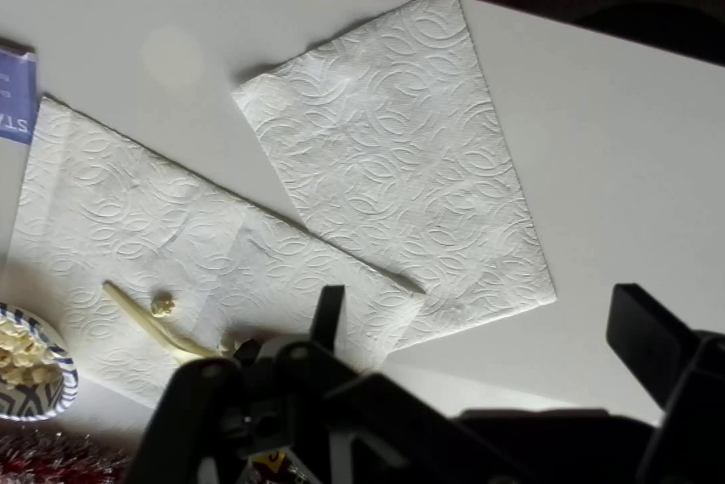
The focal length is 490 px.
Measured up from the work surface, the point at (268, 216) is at 0.000 m.
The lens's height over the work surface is 0.395 m.
